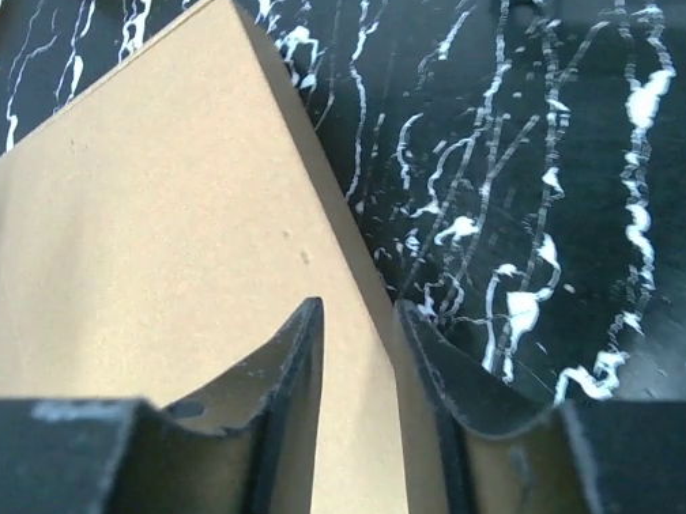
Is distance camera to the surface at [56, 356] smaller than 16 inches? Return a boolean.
true
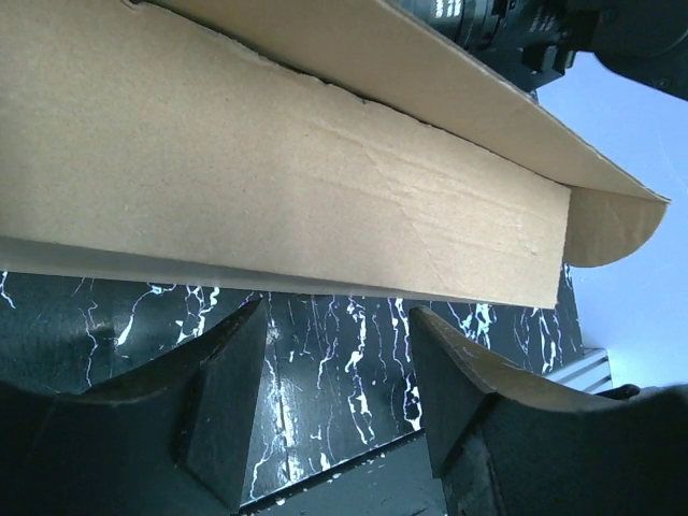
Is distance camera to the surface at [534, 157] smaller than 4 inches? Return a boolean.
false
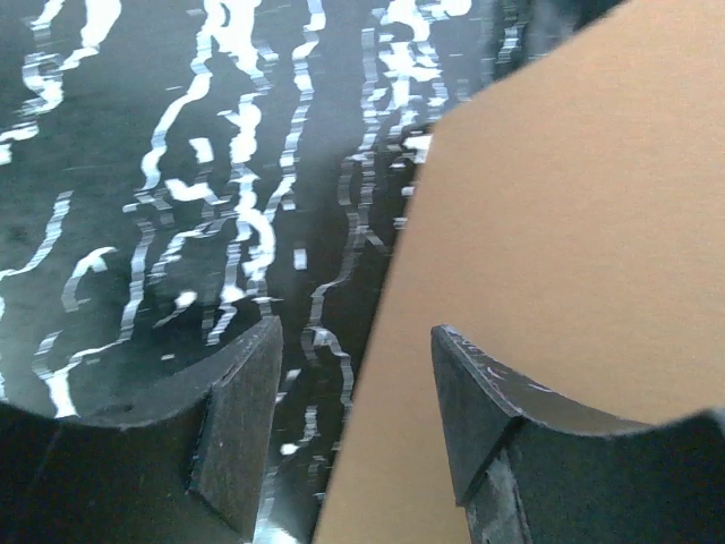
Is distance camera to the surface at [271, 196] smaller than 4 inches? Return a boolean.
false
